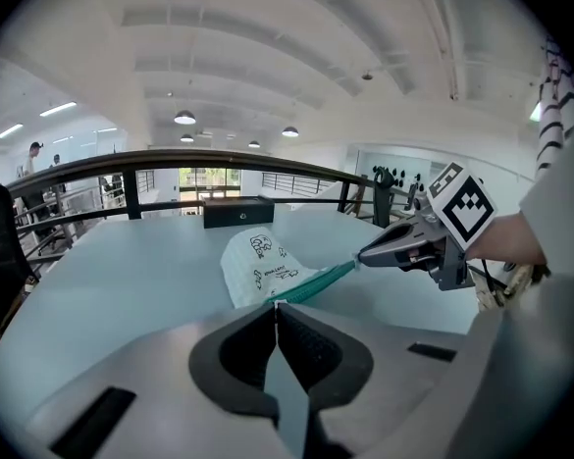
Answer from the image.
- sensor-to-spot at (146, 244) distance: 28 centimeters
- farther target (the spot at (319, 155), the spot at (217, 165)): the spot at (319, 155)
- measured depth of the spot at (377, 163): 519 centimeters
